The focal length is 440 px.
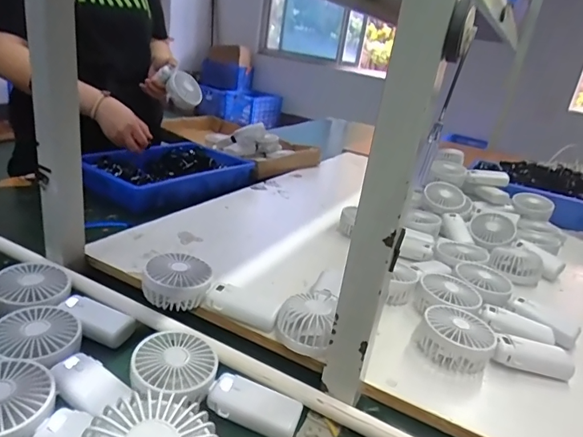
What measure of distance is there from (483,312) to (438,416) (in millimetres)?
195

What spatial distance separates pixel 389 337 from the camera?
0.576 meters

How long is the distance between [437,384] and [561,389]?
0.158 meters

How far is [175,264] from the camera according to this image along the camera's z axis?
1.838 feet

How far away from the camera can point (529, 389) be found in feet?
1.671

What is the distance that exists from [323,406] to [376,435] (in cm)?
5.8

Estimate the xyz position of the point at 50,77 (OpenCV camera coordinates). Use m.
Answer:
(-0.294, -0.172, 0.534)

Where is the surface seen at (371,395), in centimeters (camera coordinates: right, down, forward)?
(8.7, 19.4, 48.1)

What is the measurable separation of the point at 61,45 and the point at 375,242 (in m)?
0.440

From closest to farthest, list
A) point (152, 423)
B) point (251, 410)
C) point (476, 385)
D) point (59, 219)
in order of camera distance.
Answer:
1. point (152, 423)
2. point (251, 410)
3. point (476, 385)
4. point (59, 219)

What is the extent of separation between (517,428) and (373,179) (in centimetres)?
70.1

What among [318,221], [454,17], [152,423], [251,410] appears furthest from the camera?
[318,221]

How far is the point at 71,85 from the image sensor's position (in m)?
0.550

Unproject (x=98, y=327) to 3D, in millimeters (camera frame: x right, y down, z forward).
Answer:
(-226, 128, 511)

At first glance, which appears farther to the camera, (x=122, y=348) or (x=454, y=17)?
(x=122, y=348)

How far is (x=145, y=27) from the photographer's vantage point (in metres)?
1.075

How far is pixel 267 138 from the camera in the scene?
1.244 m

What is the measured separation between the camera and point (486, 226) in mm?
870

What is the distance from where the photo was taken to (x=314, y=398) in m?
0.453

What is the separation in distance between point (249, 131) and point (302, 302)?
745mm

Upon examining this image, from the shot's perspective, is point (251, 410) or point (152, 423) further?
point (251, 410)

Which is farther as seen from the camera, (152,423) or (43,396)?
(43,396)

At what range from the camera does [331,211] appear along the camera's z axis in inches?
37.47
